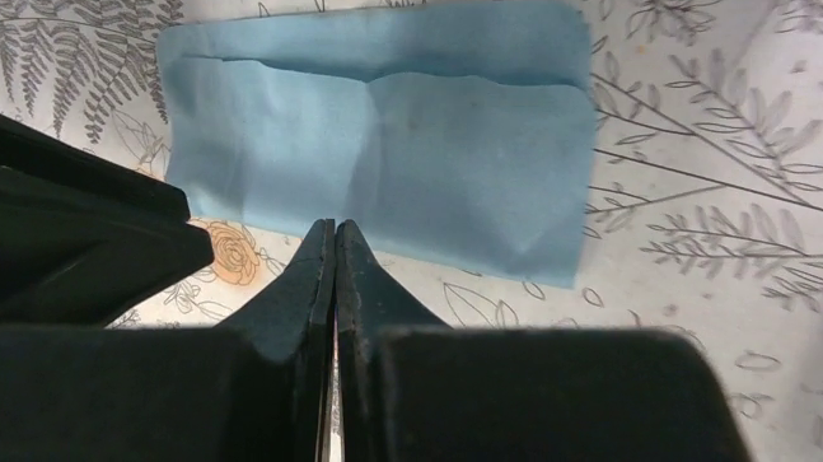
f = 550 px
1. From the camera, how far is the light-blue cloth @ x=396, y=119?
159 millimetres
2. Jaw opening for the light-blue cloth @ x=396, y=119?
71 millimetres
